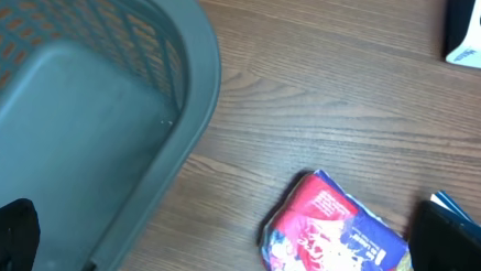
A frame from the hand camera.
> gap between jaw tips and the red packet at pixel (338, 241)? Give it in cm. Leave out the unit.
35
